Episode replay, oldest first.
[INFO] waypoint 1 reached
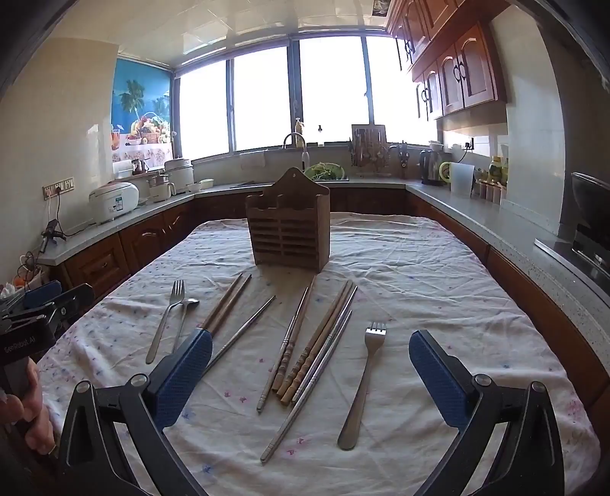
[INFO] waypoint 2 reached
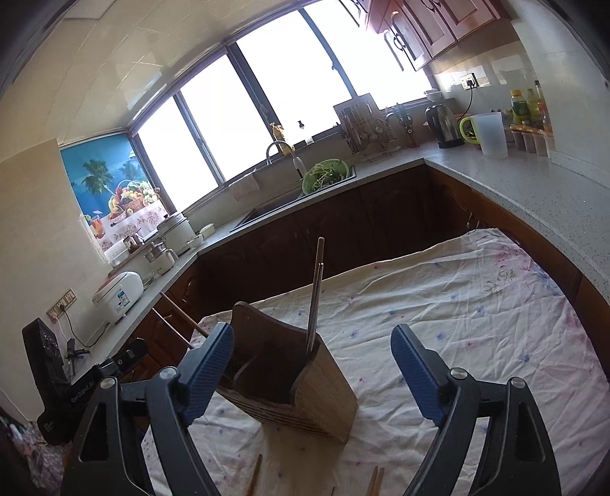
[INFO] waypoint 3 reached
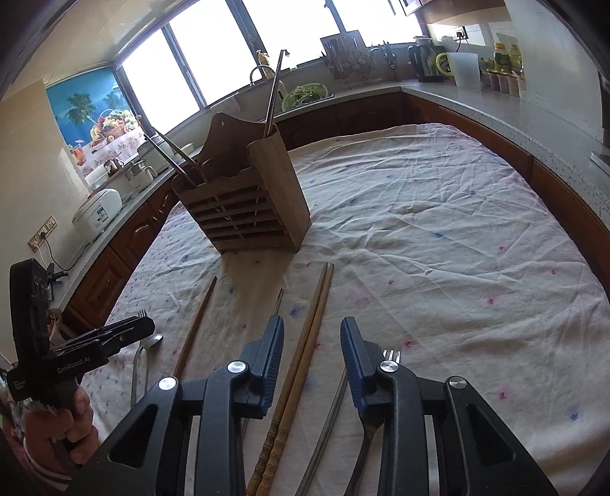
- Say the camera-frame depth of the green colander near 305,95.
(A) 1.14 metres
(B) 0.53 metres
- A
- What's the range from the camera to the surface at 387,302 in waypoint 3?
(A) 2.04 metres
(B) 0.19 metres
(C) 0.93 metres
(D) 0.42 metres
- B
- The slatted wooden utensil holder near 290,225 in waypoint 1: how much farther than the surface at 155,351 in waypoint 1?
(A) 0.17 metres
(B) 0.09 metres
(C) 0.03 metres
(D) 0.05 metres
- A
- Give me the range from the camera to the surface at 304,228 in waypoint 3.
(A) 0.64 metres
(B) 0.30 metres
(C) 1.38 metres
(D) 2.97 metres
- B
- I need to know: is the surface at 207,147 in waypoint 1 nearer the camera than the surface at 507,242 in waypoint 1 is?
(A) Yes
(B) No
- B
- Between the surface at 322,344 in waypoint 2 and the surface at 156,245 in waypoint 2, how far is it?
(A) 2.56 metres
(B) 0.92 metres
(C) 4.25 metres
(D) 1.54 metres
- D
